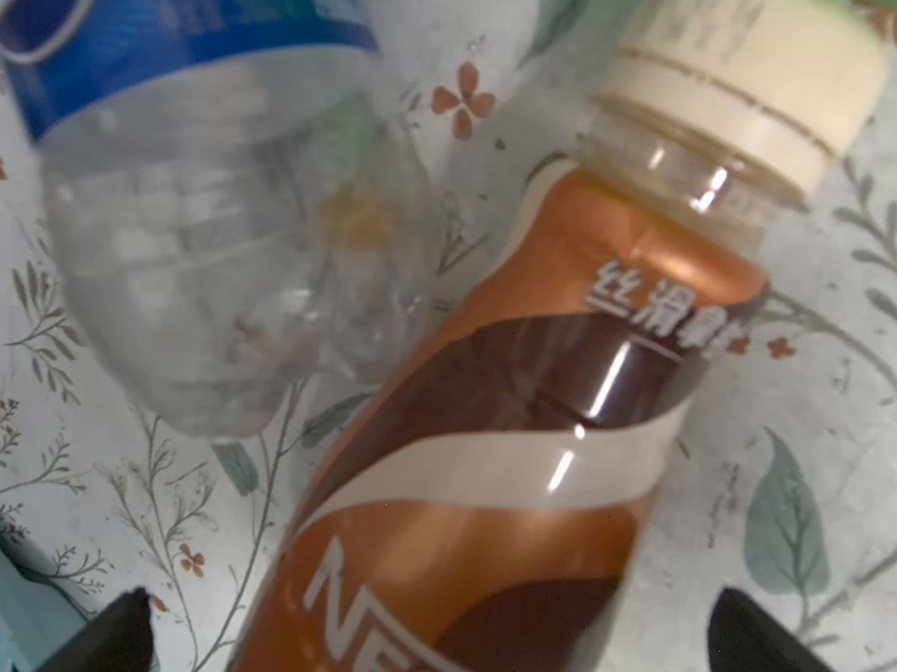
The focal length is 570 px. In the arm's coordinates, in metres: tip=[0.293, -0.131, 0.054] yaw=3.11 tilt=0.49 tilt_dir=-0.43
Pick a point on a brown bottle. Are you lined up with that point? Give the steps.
Brown bottle: at (493, 495)
Where the gripper would land: (421, 629)
Gap right in the image ≈ 0.013 m
Gap up in the image ≈ 0.030 m
Image right, in the arm's axes = (cos(yaw), sin(yaw)) = (cos(3.11), sin(3.11)) = (-1.000, 0.032)
Image up, in the arm's axes = (-sin(yaw), cos(yaw)) = (-0.032, -1.000)
Move = gap right × image right + gap up × image up = 0.013 × (-1.000, 0.032) + 0.030 × (-0.032, -1.000) = (-0.014, -0.030) m
Goal = tip + move = (0.293, -0.131) + (-0.014, -0.030) = (0.279, -0.161) m
Distance to move = √((-0.014)² + (-0.030)²) = 0.033 m
Lined up (within 0.02 m)? 0.033 ≥ 0.02, so no
